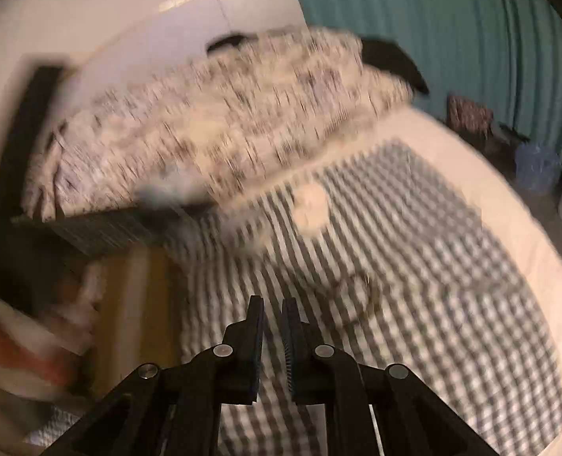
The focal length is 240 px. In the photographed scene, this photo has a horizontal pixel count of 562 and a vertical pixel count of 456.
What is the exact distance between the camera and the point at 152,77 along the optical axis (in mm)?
559

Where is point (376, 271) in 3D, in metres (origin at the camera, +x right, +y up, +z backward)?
(0.115, -0.052, -0.275)

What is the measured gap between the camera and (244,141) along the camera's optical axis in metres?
0.425

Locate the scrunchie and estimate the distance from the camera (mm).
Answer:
(310, 209), 335 mm

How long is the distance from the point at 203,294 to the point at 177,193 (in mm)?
196

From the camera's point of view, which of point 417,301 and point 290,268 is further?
point 290,268

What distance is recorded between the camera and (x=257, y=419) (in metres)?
0.198

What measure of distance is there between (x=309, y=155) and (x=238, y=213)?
172 mm

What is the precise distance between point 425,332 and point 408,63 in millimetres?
664

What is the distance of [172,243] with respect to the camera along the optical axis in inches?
17.26

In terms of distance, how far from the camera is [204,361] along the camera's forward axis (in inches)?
2.71

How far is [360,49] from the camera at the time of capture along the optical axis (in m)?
0.495

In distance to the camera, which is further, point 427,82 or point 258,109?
point 427,82

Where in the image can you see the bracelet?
(359, 292)

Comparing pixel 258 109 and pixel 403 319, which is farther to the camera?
pixel 258 109

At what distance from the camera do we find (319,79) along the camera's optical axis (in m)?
0.450

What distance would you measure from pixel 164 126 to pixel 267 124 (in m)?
0.214

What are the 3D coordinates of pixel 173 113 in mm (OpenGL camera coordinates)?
(-227, 249, -445)

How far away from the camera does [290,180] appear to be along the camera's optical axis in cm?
43.1
